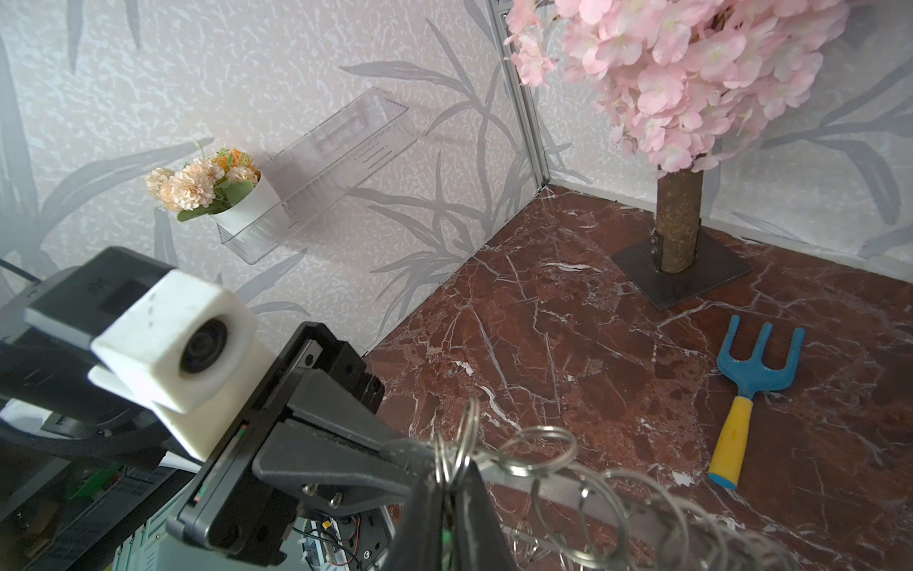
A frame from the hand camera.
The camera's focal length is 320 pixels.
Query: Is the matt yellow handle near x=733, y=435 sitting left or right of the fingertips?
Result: right
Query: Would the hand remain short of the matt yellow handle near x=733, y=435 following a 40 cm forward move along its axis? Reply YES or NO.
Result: NO
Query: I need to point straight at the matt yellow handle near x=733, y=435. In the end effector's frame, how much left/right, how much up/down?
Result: right by 33.2 cm / down by 22.0 cm
